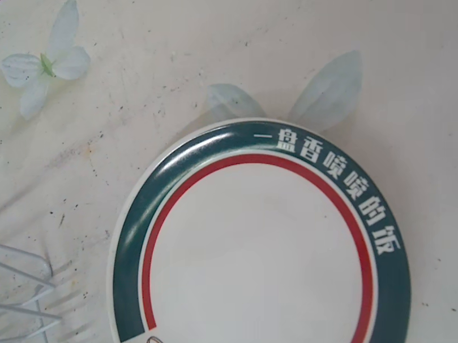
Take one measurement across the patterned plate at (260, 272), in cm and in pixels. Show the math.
Actual size ≈ 17.6 cm
Edge pixels: (109, 294), (409, 288)
Size in the image = √((409 − 109)² + (294 − 288)²) = 300 px
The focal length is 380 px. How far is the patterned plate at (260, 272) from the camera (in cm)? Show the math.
Depth = focal length × actual size / size in the image = 380 × 17.6 / 300 = 22.3 cm
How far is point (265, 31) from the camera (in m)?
0.267
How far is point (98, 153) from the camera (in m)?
0.313
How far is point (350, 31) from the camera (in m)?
0.240
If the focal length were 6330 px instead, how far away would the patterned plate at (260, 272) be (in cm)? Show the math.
Depth = focal length × actual size / size in the image = 6330 × 17.6 / 300 = 371.4 cm
